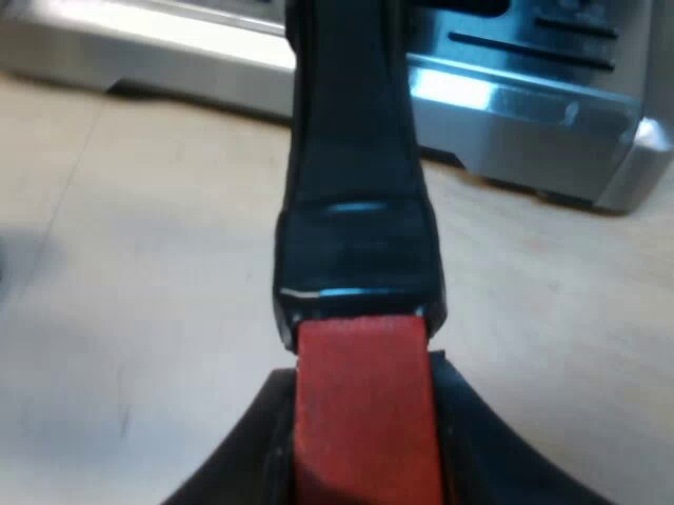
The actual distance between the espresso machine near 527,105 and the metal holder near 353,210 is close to 18 centimetres.
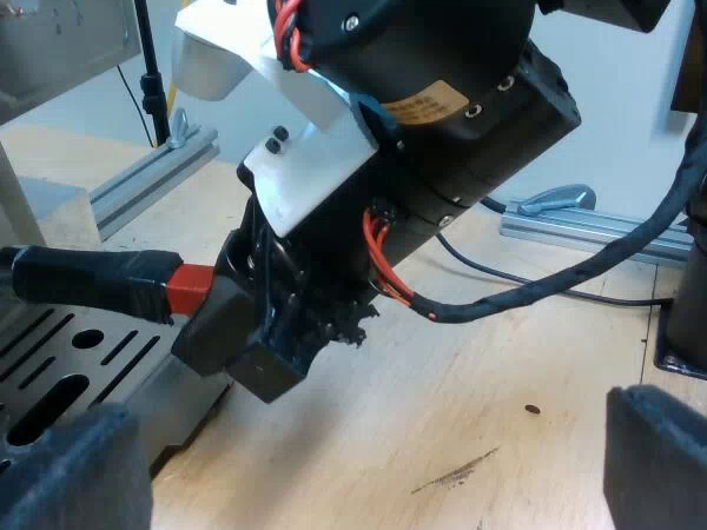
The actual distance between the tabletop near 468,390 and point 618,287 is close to 18 centimetres.
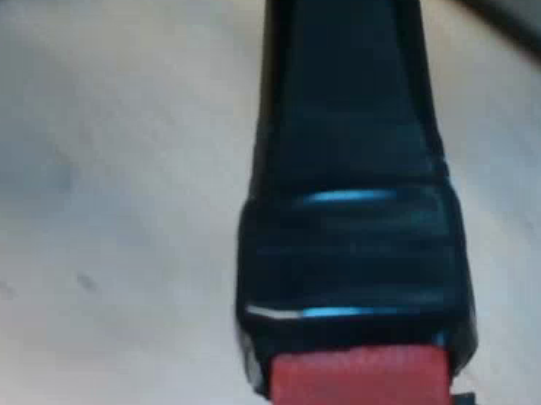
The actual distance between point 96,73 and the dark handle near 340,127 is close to 24 centimetres.
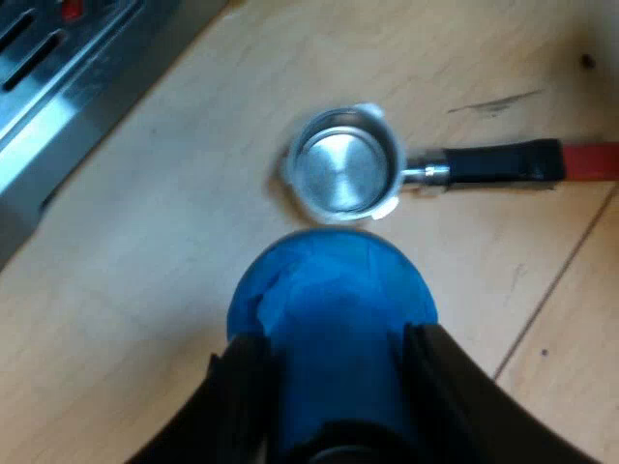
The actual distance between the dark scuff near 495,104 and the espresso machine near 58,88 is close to 25 centimetres.
